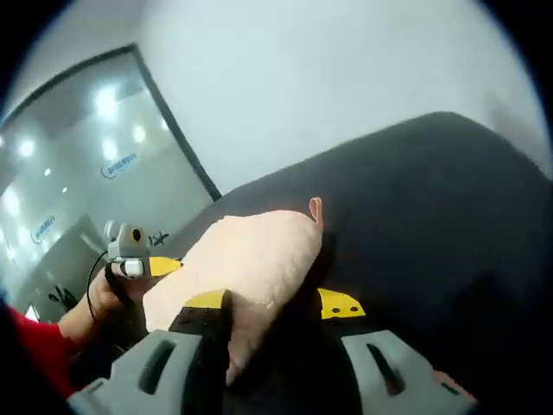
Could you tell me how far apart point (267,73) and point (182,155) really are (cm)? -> 80.1 centimeters
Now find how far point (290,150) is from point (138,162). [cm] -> 88.6 centimeters
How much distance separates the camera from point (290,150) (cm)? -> 73.9 centimeters
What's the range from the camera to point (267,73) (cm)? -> 56.3 centimeters
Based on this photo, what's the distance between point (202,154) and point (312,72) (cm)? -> 84.8 centimeters
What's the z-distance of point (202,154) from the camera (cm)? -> 107.4 centimeters
